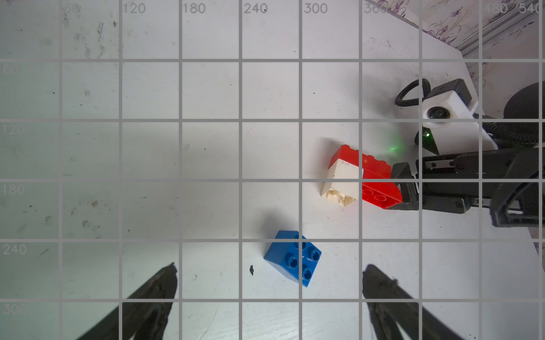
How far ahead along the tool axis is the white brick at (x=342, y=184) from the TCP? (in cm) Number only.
12.9

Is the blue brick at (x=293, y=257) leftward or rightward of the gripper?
right

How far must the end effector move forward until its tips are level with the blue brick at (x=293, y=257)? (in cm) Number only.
5.1

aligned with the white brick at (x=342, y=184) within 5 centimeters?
No

